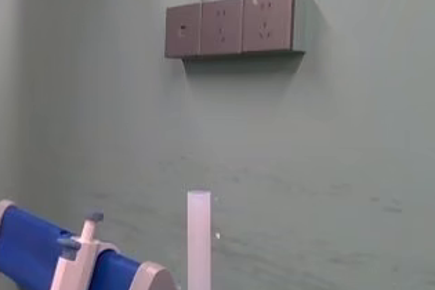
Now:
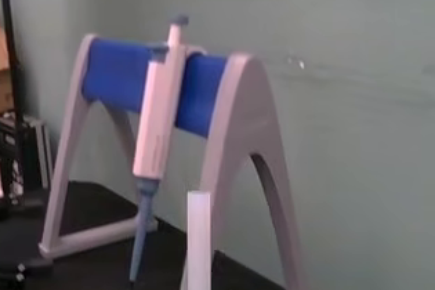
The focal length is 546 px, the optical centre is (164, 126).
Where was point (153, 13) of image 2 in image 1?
[78, 159]
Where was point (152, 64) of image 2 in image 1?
[62, 259]
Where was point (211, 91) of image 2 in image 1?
out of view
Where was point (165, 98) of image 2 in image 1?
out of view
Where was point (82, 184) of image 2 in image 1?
out of view
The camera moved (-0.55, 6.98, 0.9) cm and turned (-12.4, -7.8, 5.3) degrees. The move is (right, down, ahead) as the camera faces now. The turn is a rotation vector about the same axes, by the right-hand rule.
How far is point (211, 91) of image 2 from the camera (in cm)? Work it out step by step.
Match in image 1: out of view, so can't triangulate
Estimated depth: about 46.4 cm
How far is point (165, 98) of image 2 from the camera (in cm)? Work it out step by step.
Match in image 1: out of view, so can't triangulate
Estimated depth: about 47.5 cm
